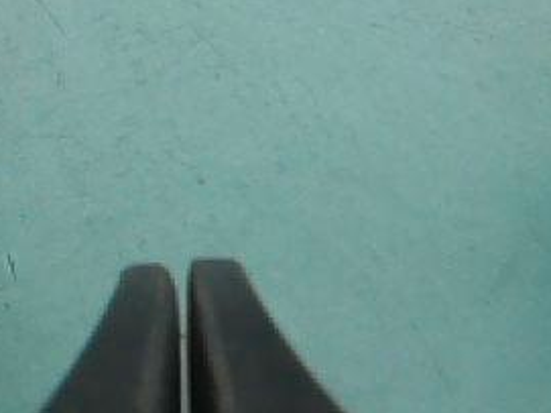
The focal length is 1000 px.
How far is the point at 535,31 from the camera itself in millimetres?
358

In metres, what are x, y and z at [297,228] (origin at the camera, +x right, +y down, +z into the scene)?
(0.007, 0.007, 0.309)

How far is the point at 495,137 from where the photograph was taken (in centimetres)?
33.3

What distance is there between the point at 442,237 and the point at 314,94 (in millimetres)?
63

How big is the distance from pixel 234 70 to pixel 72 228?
80 mm

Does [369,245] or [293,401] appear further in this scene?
[369,245]

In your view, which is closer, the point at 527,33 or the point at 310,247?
the point at 310,247

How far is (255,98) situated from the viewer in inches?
13.09

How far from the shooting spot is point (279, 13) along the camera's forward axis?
0.353m

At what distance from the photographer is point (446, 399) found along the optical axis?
0.286 m

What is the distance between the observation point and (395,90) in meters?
0.340

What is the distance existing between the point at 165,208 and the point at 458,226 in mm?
88

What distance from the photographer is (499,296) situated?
0.996 ft

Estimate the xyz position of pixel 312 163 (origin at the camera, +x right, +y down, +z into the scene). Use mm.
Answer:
(12, -14, 321)

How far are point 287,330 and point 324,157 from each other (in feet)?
0.198

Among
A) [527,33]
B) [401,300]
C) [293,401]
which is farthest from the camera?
[527,33]

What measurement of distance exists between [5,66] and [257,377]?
262 mm

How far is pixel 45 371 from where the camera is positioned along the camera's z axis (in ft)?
0.914

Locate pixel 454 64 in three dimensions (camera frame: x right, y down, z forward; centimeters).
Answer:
(6.1, -4.9, 34.8)

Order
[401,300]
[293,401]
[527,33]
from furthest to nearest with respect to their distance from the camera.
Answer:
[527,33]
[401,300]
[293,401]

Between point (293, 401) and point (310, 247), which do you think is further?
point (310, 247)

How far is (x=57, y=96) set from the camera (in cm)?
32.6

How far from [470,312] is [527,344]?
0.66 inches
